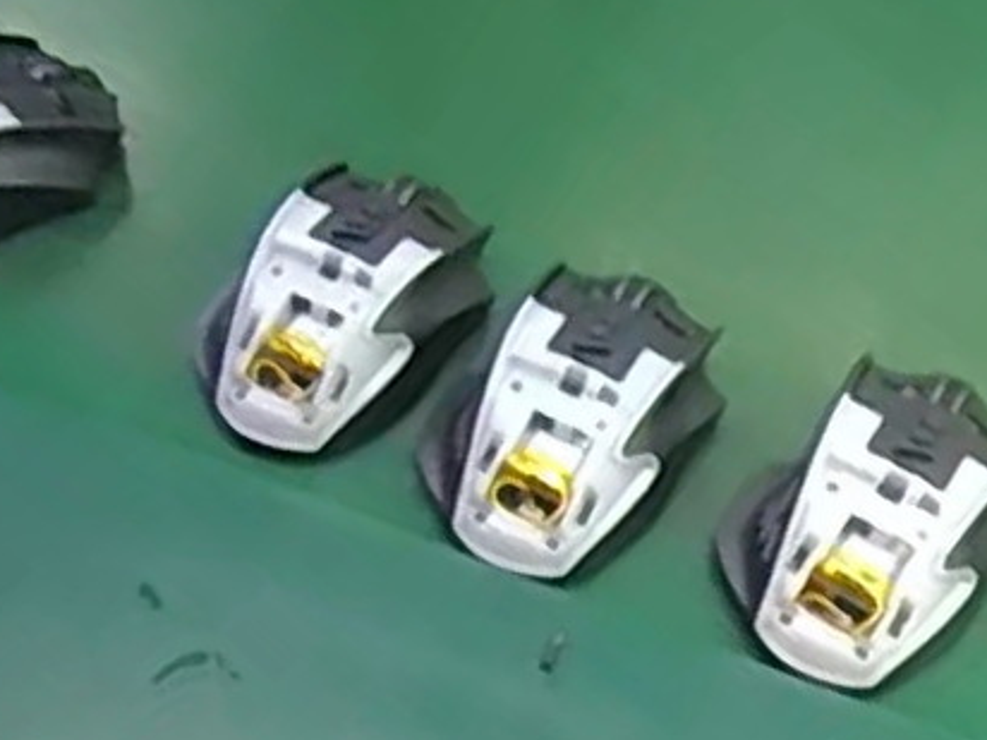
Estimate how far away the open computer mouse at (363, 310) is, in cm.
49.5
